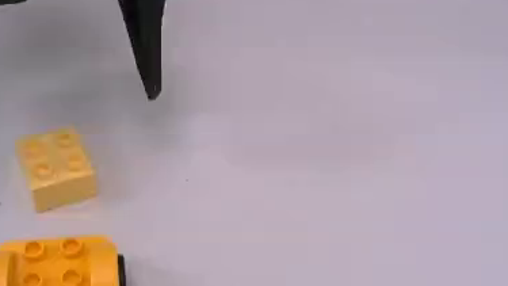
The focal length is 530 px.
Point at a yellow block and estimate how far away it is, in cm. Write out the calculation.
Position in the image: (53, 157)
Endpoints: (46, 132), (69, 202)
Size in the image = √((69 - 46)² + (202 - 132)²) = 74 px
Real size ≈ 3.9 cm
Distance from the camera = focal length × real size / size in the image = 530 × 3.9 / 74 = 27.9 cm
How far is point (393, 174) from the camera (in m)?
0.311
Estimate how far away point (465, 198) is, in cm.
30.3
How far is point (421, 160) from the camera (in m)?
0.320
